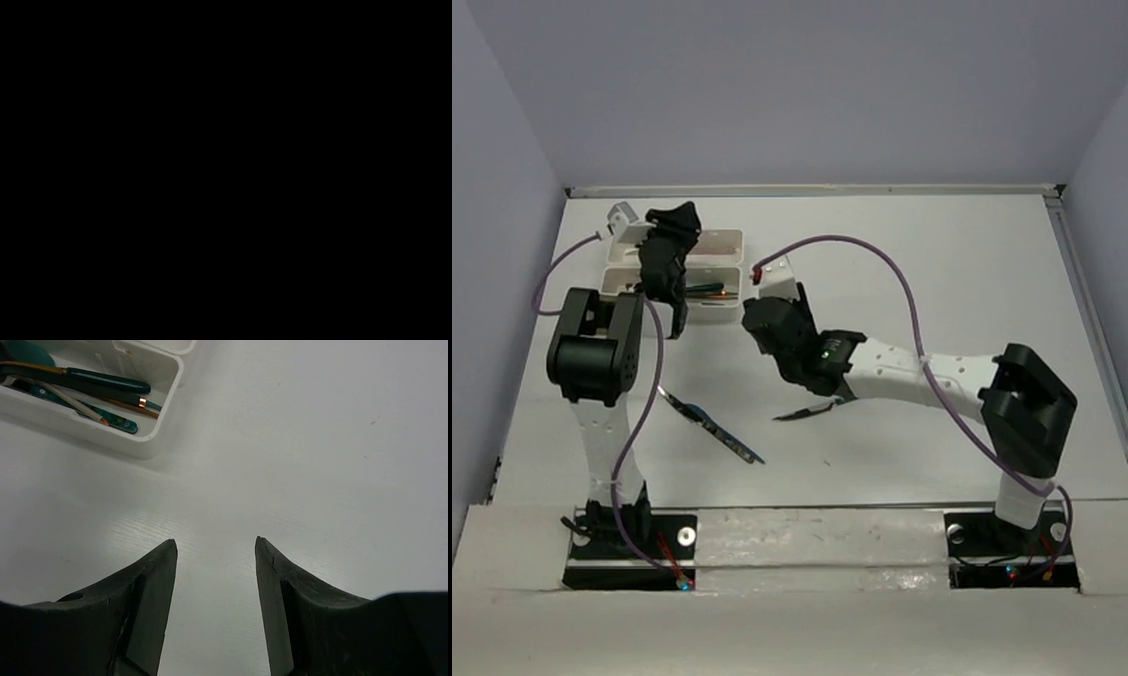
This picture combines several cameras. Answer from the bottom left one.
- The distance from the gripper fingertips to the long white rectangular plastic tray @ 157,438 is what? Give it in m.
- 0.150 m
